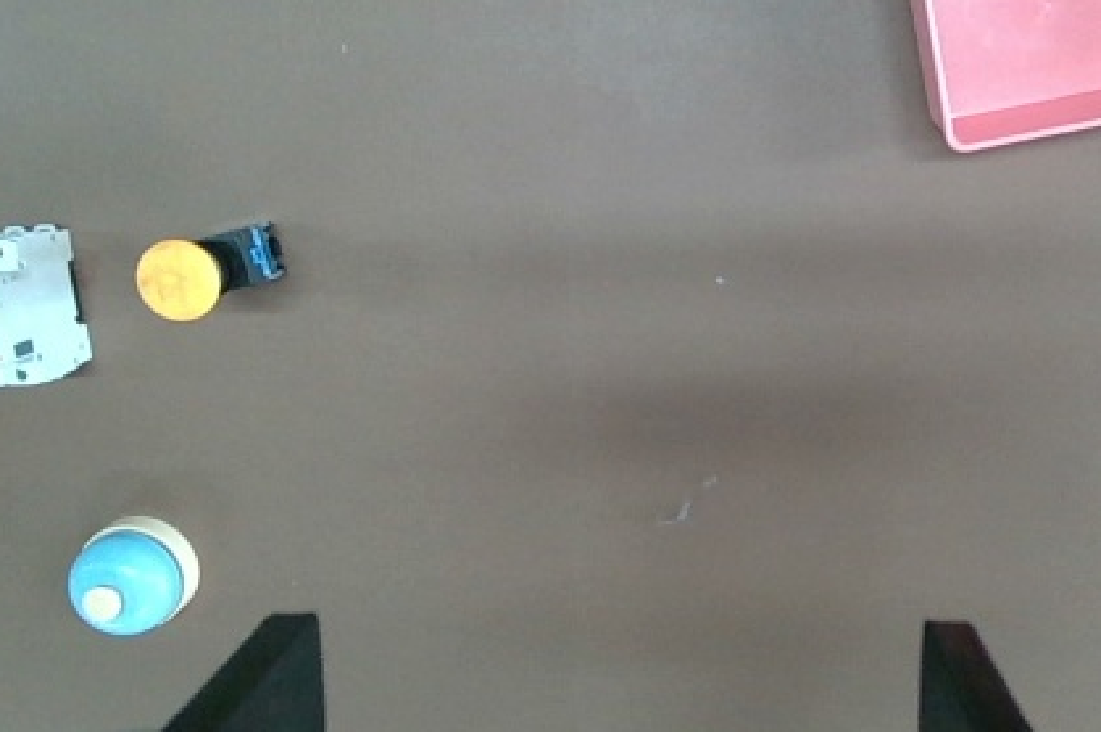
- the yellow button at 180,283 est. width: 4.0 centimeters
